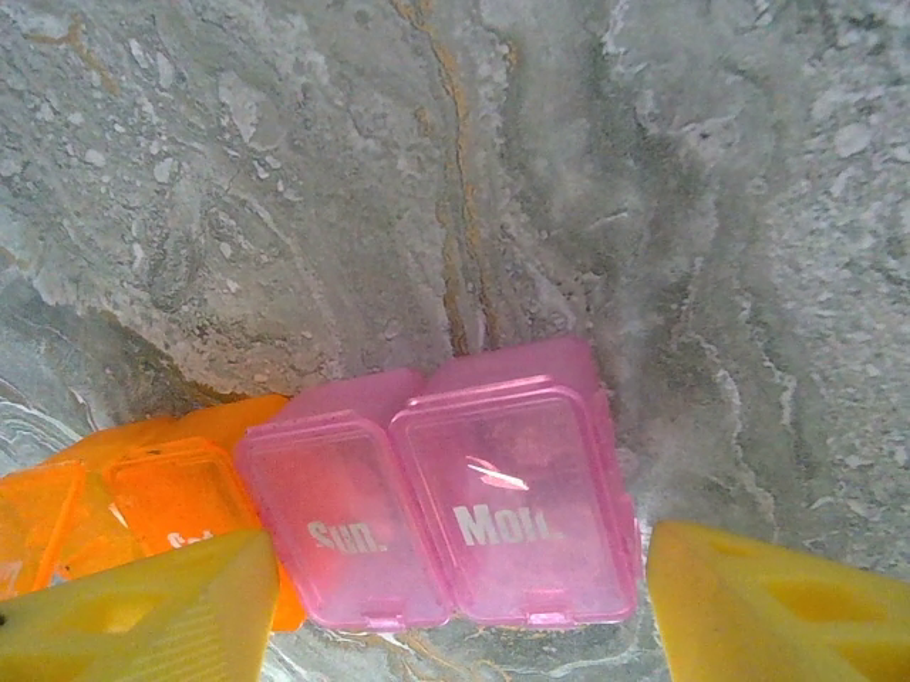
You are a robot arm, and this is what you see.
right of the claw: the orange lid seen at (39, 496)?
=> No
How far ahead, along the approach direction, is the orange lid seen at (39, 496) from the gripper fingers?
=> 0.9 cm
